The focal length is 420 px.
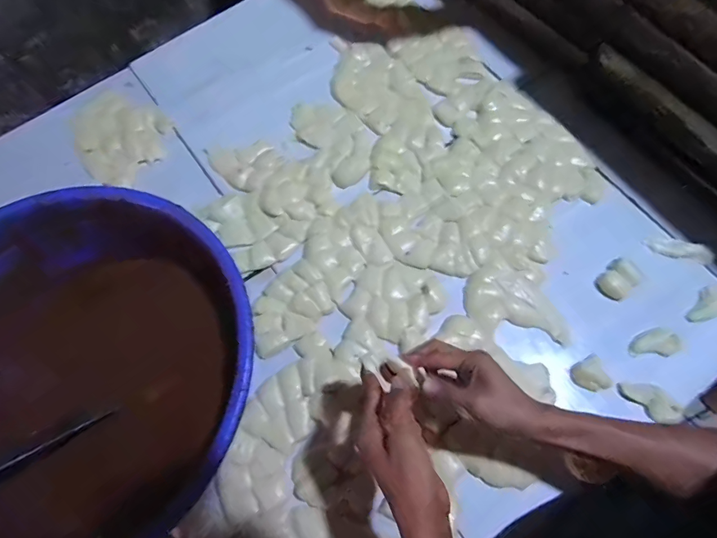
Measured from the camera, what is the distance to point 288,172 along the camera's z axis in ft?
2.235

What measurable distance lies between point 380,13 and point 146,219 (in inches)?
22.69

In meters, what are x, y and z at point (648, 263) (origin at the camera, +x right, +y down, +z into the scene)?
(0.419, -0.008, 0.588)

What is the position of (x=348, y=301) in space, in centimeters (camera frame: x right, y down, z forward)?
(-1.2, 4.7, 60.3)

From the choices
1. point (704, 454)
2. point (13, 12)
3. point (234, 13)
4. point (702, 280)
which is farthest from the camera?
point (13, 12)

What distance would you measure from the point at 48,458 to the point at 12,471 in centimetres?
3.5

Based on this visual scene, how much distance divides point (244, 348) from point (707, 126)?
2.157 feet

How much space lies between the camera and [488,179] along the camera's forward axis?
66.3 cm

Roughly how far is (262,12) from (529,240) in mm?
669

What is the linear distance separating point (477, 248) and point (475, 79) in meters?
0.323

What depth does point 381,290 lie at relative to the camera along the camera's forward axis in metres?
0.602

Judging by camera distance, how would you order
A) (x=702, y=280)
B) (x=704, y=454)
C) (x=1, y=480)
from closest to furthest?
(x=704, y=454), (x=1, y=480), (x=702, y=280)

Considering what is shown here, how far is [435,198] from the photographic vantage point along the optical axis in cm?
64.7

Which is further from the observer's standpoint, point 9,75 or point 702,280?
point 9,75

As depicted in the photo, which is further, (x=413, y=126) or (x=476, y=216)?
(x=413, y=126)

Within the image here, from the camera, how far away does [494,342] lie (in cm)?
56.5

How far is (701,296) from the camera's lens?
0.569 m

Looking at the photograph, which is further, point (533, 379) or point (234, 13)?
point (234, 13)

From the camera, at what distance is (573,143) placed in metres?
0.668

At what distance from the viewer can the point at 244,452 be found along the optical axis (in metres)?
0.538

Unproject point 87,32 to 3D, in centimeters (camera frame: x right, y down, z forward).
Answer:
(-65.7, -57.7, 106.5)

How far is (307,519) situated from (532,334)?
37.0 centimetres

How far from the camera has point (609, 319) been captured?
22.59 inches
